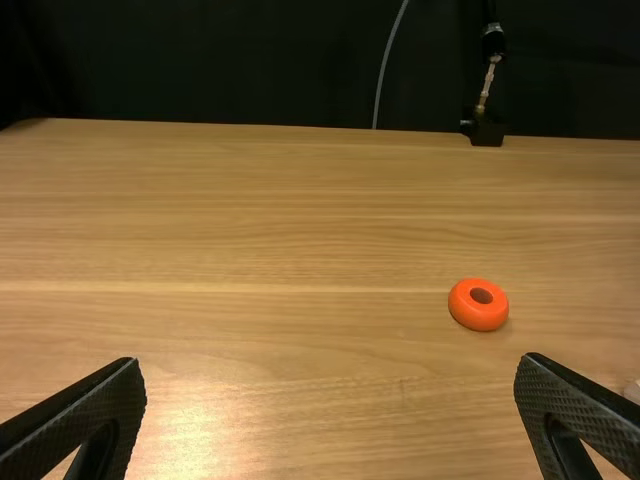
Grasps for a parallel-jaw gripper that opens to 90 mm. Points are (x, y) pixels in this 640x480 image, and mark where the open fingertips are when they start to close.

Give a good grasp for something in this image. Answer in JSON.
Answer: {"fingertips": [[434, 294], [519, 330]]}

